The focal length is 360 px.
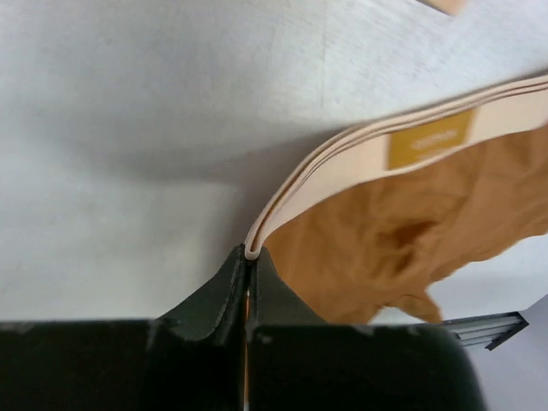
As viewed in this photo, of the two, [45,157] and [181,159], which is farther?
[181,159]

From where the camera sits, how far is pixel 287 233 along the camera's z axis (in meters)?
0.208

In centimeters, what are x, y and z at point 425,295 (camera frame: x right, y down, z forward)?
(14.6, 8.7, 34.7)

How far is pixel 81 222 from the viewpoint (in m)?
0.154

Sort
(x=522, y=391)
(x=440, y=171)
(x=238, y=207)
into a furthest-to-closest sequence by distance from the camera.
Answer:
(x=522, y=391), (x=440, y=171), (x=238, y=207)

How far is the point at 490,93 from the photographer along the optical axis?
0.195 meters

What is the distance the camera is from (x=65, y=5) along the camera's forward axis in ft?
0.332

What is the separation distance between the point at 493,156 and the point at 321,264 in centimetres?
13.0

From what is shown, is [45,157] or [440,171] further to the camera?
[440,171]

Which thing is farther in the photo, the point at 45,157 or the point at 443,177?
the point at 443,177

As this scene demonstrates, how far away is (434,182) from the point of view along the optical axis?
0.737ft

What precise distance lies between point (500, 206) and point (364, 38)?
0.639 feet

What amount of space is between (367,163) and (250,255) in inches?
3.86

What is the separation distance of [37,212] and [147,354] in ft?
0.458

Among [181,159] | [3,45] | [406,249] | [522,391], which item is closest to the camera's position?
[3,45]

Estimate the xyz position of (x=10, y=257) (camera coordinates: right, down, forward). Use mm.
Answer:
(-115, 22, 152)

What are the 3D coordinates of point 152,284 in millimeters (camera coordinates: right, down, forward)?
(-68, 45, 200)

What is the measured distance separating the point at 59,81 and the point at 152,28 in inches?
1.36

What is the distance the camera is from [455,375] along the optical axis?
1.19 inches

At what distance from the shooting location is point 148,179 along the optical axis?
0.152m

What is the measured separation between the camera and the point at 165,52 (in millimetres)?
120

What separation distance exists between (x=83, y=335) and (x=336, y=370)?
23 millimetres

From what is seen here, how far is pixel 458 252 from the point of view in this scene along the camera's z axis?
0.971 feet
